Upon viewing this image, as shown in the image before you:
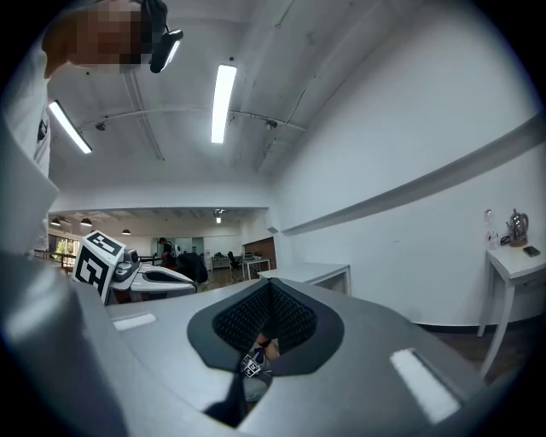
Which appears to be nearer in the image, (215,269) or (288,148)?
(288,148)

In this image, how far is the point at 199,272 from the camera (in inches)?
59.36

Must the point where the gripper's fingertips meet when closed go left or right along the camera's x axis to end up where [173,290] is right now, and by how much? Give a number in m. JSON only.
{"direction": "left", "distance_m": 0.143}

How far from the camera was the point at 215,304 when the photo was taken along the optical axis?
6.4 centimetres

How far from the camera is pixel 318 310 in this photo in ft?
0.20

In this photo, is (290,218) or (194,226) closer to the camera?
(290,218)

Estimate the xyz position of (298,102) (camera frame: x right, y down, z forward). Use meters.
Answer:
(0.351, -1.581, 1.445)

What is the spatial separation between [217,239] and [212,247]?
424 mm

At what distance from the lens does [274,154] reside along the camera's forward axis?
9.070ft

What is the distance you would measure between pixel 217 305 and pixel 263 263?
4849 mm

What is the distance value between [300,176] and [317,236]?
1156 millimetres

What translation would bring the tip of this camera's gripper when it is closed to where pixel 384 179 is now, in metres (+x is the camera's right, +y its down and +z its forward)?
(1.115, -0.410, 0.914)

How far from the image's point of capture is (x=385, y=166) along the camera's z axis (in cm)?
99.6

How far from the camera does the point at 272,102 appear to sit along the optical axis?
1682 mm

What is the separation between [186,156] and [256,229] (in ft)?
11.90

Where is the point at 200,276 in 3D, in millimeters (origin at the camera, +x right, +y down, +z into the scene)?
(-982, 828, 1495)

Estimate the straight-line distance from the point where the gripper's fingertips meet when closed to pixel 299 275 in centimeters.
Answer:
165.0

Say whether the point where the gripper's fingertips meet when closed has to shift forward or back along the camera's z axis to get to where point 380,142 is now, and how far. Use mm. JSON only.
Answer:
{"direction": "forward", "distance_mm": 886}

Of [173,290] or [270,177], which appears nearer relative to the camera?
[173,290]

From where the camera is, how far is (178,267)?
1372mm

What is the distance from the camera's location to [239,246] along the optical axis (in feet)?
18.07

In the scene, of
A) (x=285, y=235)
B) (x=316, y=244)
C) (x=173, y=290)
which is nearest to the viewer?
(x=173, y=290)

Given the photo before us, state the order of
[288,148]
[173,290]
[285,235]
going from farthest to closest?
[285,235]
[288,148]
[173,290]

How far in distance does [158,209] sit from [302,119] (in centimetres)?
349.9

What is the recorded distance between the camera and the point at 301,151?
224.4 centimetres

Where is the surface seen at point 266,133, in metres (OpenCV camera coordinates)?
(-0.133, -1.670, 2.361)

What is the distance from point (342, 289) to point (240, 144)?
334.4 cm
